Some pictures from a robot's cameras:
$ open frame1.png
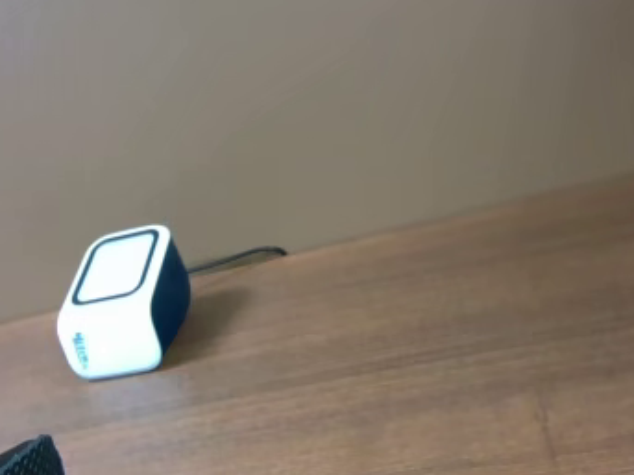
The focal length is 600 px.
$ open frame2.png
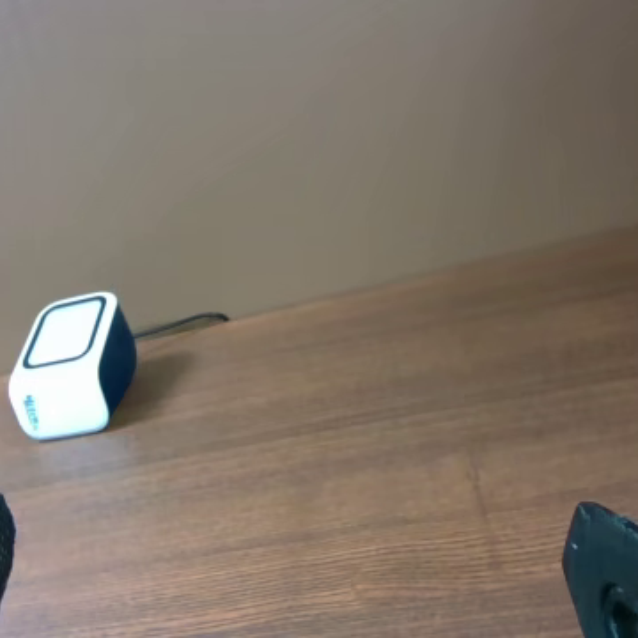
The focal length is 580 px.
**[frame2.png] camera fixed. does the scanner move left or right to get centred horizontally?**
right

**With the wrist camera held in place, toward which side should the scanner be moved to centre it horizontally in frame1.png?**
right

